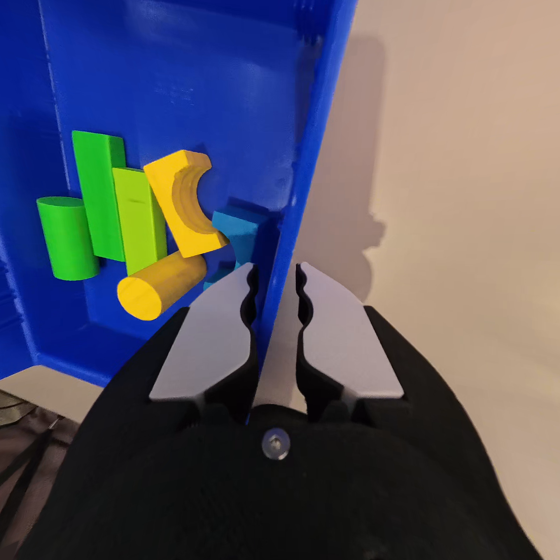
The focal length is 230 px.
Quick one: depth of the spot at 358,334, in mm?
82 mm
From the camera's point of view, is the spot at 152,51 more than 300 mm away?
no
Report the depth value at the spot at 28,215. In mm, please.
170 mm
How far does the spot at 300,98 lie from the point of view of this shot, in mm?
136 mm
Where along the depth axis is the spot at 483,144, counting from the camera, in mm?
131 mm
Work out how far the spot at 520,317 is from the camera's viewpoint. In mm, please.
163 mm
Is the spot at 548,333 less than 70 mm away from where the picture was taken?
no
